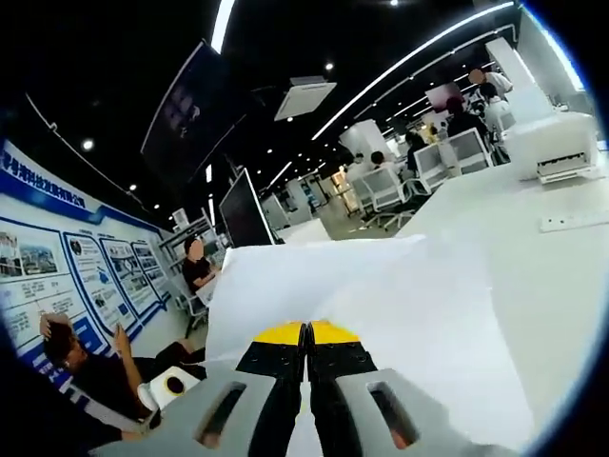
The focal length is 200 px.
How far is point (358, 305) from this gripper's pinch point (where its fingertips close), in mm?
269

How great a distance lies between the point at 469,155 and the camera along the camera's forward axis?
1.545 m

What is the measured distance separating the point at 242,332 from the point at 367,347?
0.200 meters

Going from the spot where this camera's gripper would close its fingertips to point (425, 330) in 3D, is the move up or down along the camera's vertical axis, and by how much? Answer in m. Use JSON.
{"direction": "down", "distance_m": 0.080}

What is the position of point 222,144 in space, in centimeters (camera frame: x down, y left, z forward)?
(-27.0, 25.7, 54.5)

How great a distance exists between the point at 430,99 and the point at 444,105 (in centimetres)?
22.3

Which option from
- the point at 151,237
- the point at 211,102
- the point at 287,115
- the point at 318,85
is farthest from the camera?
the point at 151,237

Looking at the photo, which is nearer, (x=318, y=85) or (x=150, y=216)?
(x=318, y=85)

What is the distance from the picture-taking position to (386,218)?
334.1 centimetres

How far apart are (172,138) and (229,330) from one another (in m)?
0.738

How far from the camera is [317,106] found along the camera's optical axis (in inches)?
125.85

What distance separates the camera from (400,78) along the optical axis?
349.6cm

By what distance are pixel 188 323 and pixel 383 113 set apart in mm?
6979

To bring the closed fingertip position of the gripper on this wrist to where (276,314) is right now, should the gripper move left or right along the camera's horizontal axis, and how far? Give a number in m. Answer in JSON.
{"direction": "left", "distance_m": 0.031}

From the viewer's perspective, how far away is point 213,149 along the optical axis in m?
0.560

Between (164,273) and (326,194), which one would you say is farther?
(326,194)

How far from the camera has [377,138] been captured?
517.0 cm

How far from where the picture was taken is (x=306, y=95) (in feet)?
8.798

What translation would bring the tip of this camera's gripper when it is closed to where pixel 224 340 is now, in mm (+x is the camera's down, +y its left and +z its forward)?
(32, 76, 6)

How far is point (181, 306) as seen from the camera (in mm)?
2776

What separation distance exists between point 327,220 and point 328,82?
3.027 metres

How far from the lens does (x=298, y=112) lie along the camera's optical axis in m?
3.165

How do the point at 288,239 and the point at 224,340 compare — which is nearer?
the point at 224,340

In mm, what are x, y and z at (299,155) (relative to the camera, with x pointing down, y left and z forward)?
(-1903, 145, 4816)

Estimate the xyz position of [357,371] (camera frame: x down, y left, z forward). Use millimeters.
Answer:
(54, -20, 61)

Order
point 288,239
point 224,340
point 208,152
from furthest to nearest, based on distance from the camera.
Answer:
1. point 288,239
2. point 208,152
3. point 224,340

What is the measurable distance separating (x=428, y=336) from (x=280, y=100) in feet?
11.198
